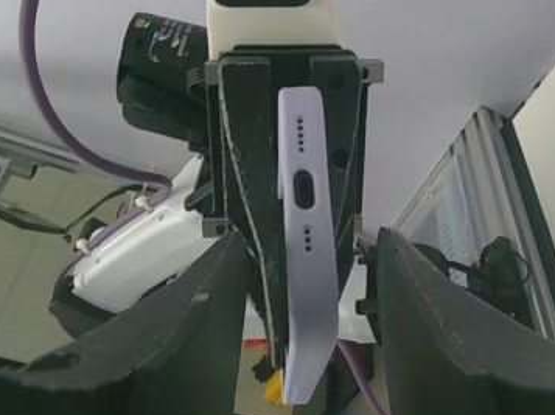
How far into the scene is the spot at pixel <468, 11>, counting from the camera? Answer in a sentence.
From the lens, the spot at pixel <468, 11> is about 24.6 inches away.
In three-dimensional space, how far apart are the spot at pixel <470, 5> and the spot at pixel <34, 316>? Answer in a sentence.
In the real scene, the spot at pixel <470, 5> and the spot at pixel <34, 316> are separated by 99.2 inches, point to point.
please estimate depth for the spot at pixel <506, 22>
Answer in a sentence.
As far as I can tell, the spot at pixel <506, 22> is 24.7 inches from the camera.
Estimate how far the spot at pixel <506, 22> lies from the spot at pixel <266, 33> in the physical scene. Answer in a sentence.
The spot at pixel <266, 33> and the spot at pixel <506, 22> sit about 18.0 inches from each other.
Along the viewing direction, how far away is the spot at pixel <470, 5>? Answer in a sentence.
From the lens, the spot at pixel <470, 5> is about 24.4 inches away.
